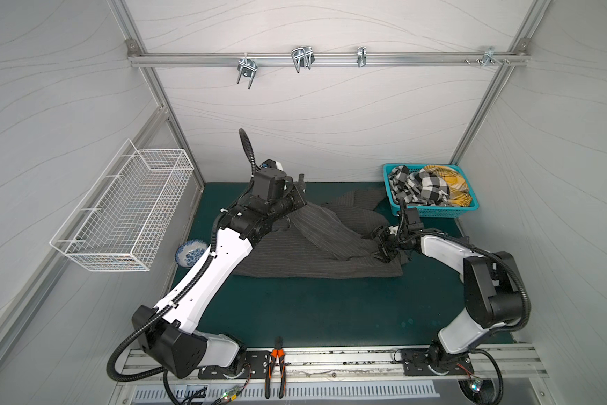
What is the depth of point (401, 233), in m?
0.818
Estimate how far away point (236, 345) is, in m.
0.637
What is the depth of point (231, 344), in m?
0.631
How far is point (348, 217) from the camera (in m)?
1.097
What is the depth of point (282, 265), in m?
0.945
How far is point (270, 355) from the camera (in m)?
0.760
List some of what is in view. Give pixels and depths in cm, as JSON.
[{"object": "orange black pliers", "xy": [278, 353], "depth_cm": 76.1}]
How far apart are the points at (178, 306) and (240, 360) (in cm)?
33.6
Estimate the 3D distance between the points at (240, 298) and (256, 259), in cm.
14.9
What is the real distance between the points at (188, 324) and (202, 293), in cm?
5.0
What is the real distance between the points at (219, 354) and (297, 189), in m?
0.416
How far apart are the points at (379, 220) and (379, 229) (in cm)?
20.5
